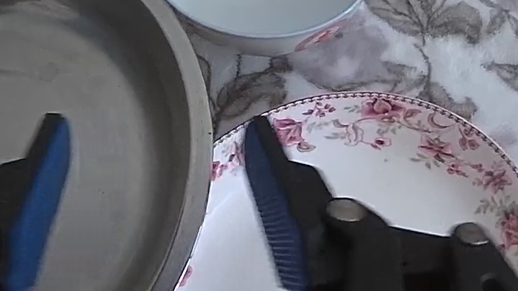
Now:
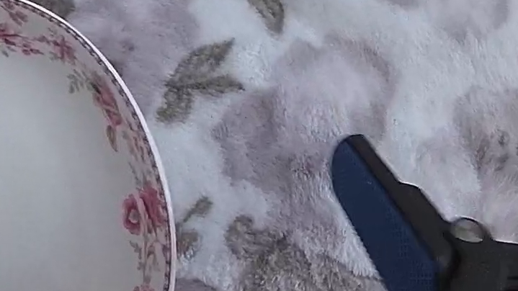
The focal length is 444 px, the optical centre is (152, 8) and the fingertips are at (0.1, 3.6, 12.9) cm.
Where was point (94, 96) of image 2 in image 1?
[500, 221]
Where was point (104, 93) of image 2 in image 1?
[514, 221]
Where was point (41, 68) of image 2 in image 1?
[457, 187]
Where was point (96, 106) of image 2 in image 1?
[496, 228]
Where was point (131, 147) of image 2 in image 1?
out of view
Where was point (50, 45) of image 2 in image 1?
[481, 172]
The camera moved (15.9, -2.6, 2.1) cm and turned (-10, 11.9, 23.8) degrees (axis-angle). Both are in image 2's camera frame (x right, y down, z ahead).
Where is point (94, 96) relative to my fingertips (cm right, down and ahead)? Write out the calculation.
Same point in image 1: (500, 221)
Lens distortion: too large to triangulate
Depth ≈ 14.7 cm
Right of the camera = (x − centre x) × depth / focal length = (94 − 152) × 14.7 / 444 = -1.9 cm
Down from the camera = (y − centre y) × depth / focal length = (96 − 8) × 14.7 / 444 = 2.9 cm
From the fingertips = (right, down, depth) − fingertips = (-1.9, 2.9, 14.7) − (0.1, 3.6, 12.9) = (-2.0, -0.7, 1.8) cm
Between the fingers? no
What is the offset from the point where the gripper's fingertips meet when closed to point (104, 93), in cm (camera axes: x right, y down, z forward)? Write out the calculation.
Same point in image 1: (514, 221)
Lens distortion: too large to triangulate
Depth ≈ 14.1 cm
Right of the camera = (x − centre x) × depth / focal length = (104 − 152) × 14.1 / 444 = -1.5 cm
Down from the camera = (y − centre y) × depth / focal length = (93 − 8) × 14.1 / 444 = 2.7 cm
From the fingertips = (right, down, depth) − fingertips = (-1.5, 2.7, 14.1) − (0.1, 3.6, 12.9) = (-1.6, -0.9, 1.2) cm
Between the fingers? maybe
